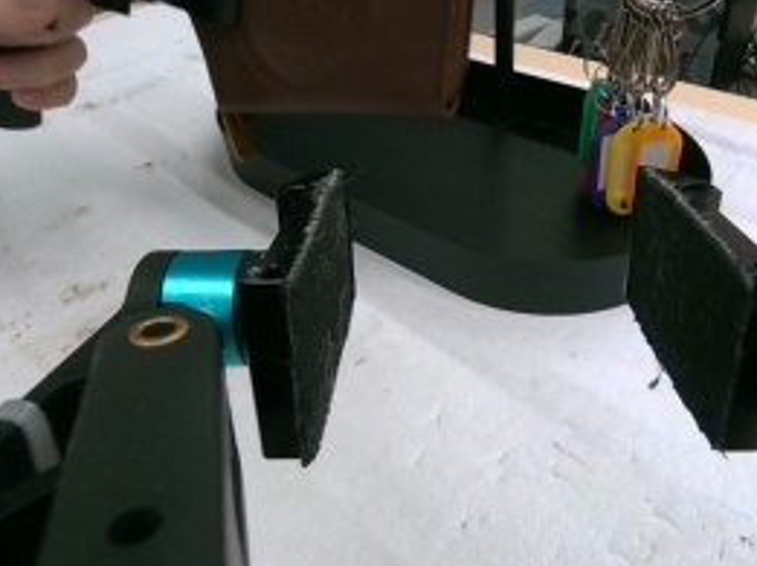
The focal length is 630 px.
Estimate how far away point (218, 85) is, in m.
0.261
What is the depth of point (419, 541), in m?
0.197
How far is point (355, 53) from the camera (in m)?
0.235
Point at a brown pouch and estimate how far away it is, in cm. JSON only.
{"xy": [343, 42], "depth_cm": 23.4}
